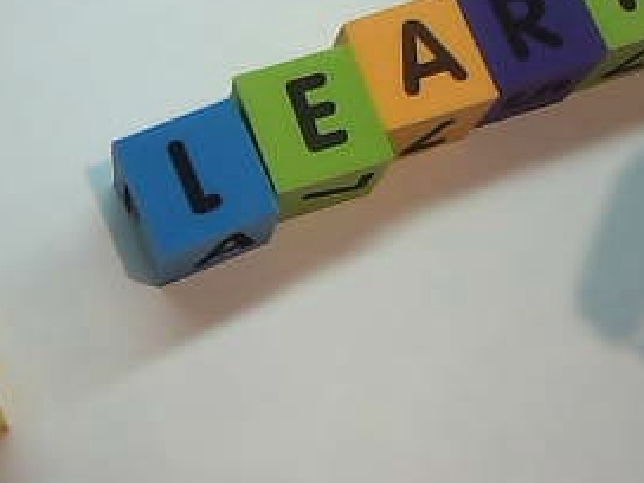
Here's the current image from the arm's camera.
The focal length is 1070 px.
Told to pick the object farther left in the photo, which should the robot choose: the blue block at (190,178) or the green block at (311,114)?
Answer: the blue block
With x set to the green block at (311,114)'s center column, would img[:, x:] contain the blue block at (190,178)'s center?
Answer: no
